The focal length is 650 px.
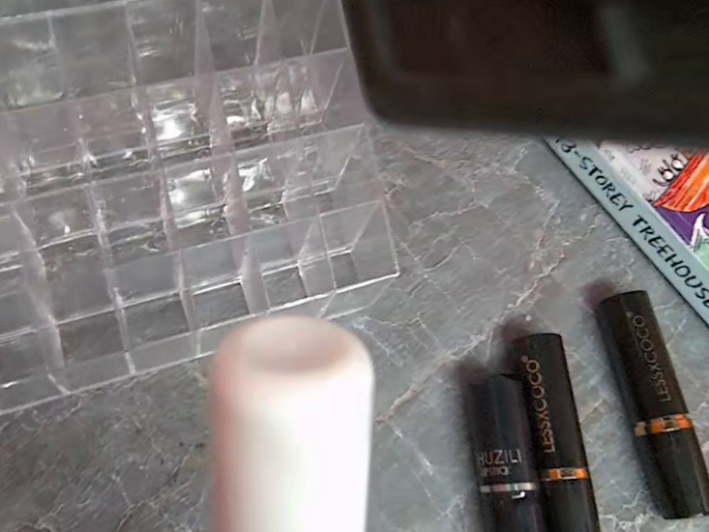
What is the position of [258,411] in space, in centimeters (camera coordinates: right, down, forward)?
(-1.0, 1.4, 6.8)

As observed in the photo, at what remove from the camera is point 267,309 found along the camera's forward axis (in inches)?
9.97

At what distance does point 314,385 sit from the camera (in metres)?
0.069

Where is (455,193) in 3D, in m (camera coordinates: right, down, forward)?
(0.043, -0.030, 0.292)

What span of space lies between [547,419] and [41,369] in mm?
185

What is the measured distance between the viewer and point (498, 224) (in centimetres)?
29.2

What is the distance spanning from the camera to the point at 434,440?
0.835ft

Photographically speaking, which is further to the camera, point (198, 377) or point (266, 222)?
point (266, 222)

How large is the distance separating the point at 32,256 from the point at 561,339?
206 mm

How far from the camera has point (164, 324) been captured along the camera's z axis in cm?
24.2

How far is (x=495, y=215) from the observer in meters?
0.293

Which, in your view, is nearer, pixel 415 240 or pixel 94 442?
pixel 94 442

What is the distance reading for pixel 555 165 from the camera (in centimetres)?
31.0

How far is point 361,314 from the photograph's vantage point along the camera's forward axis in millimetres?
264

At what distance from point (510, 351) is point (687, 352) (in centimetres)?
8.0

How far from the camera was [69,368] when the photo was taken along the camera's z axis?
23.0 centimetres

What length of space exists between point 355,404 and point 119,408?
0.183 meters

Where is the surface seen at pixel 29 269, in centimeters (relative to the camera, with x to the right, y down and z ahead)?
(-12.4, 0.1, 23.6)

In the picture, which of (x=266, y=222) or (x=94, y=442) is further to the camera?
(x=266, y=222)

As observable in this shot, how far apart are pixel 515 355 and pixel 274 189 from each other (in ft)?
0.376

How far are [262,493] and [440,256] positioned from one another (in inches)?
8.50
